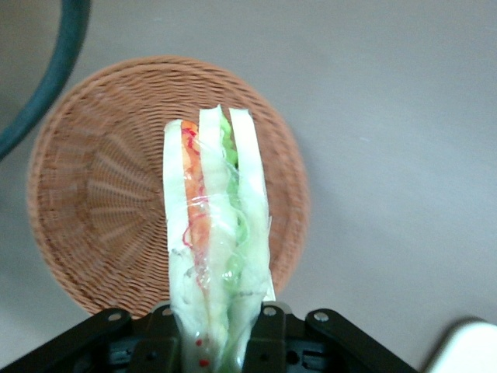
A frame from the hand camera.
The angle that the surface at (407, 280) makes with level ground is 0 degrees.
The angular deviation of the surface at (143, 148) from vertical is 82 degrees.
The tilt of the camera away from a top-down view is 9 degrees.
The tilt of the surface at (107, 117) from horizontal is 57 degrees.
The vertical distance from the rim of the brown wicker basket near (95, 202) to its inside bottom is 43 mm.
